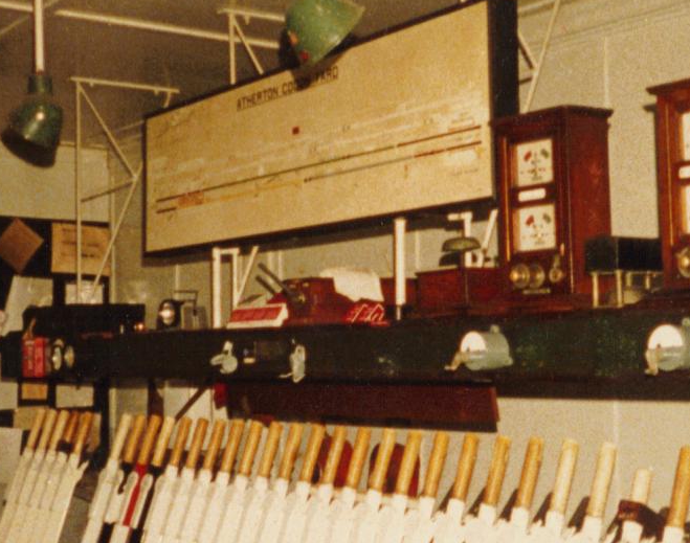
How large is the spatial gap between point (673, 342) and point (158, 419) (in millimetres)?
2118

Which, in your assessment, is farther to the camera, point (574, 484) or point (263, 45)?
point (263, 45)

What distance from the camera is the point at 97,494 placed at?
3789 mm

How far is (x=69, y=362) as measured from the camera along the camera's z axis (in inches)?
180

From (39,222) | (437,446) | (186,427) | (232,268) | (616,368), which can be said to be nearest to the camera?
(616,368)

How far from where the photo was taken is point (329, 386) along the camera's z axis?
13.0ft

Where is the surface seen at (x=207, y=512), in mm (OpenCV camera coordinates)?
(-441, 775, 3396)

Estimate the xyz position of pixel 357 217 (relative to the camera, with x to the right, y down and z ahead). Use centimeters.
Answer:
(4, -17, 338)

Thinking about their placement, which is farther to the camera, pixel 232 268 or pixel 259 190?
pixel 232 268

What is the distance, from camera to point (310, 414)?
13.4 feet

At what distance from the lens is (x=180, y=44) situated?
13.2 ft

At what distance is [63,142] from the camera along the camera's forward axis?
597cm

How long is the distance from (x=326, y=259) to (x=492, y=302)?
5.21 feet

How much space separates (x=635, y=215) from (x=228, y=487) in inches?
60.6

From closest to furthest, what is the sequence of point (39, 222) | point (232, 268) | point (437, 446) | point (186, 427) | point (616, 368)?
point (616, 368) < point (437, 446) < point (186, 427) < point (232, 268) < point (39, 222)

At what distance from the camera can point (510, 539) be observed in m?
2.58

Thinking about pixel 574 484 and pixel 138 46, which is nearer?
pixel 574 484

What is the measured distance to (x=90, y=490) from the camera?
457 cm

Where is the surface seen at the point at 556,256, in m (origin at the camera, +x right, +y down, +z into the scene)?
(0.55, -0.04, 2.72)

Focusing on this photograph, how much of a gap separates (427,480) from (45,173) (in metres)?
3.86

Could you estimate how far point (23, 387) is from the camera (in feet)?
19.1

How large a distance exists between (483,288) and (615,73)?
0.85m

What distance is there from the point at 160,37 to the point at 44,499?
5.89ft
